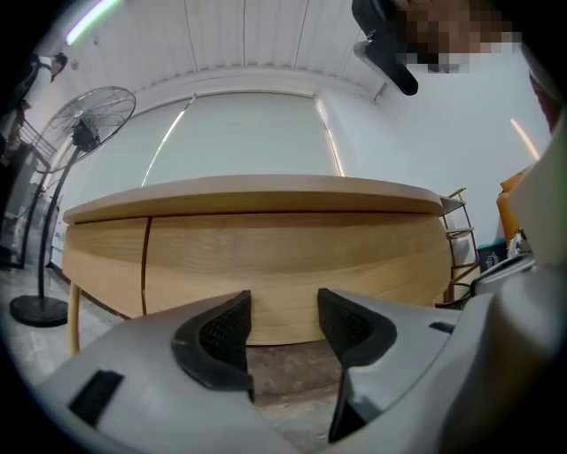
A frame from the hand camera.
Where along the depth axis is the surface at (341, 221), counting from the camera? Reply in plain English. It's 11.5 centimetres away.
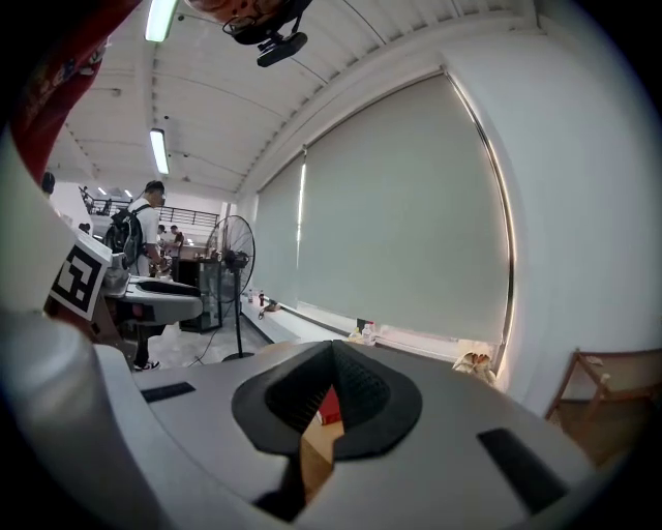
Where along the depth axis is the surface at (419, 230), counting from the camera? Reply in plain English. It's 84.7 centimetres away.
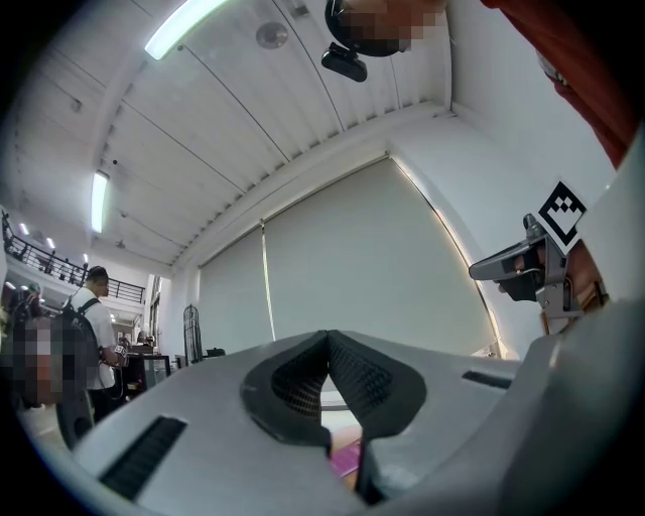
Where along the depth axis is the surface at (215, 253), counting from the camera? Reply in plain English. It's 203.1 centimetres away.
